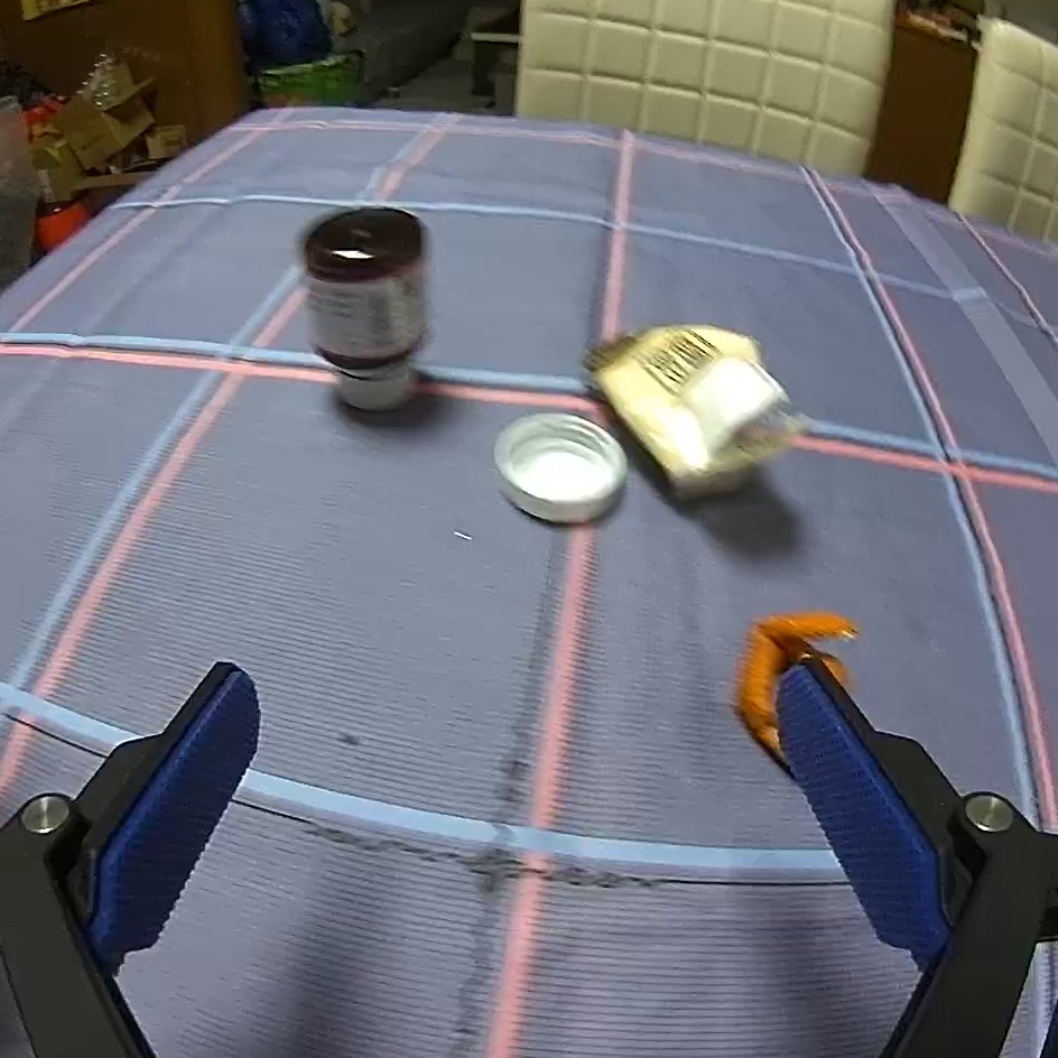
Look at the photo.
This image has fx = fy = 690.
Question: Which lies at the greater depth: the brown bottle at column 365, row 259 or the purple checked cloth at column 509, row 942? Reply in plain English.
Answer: My answer is the brown bottle.

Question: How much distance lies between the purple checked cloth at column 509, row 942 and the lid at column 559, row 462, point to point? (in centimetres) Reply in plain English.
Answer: Around 14.8cm, point to point.

